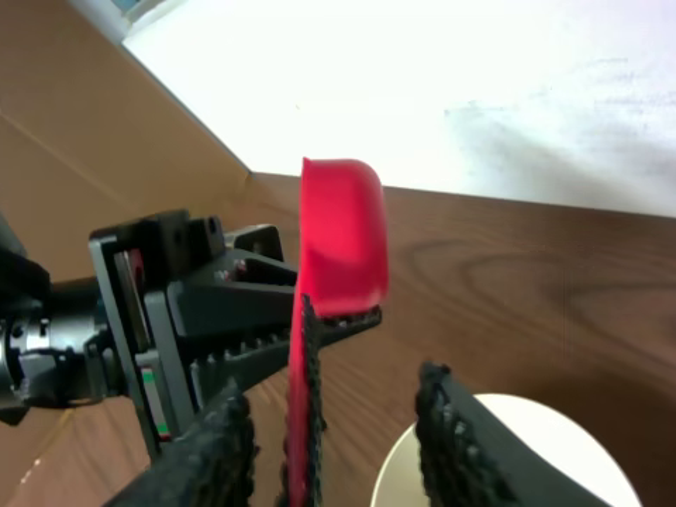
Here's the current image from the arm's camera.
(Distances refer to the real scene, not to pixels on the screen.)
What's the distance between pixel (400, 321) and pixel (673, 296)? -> Around 26.1 cm, point to point.
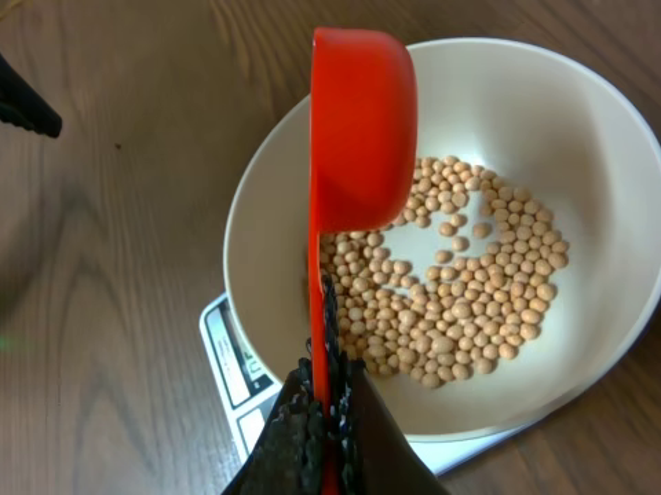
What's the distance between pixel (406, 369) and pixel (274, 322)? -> Around 6.5 cm, point to point.
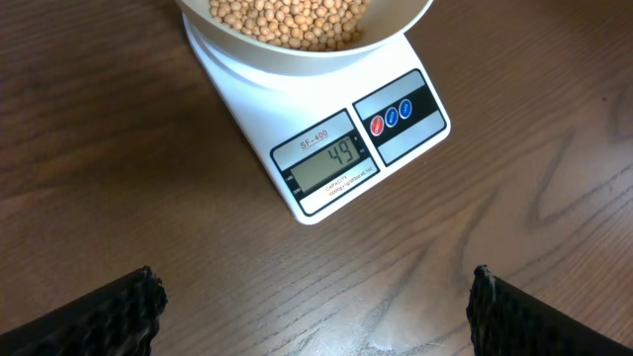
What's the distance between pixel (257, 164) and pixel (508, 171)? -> Around 22.8 cm, point to point.
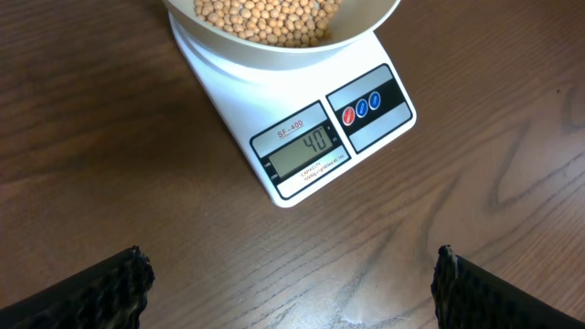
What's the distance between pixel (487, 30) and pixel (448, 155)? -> Around 15.6 cm, point to point.
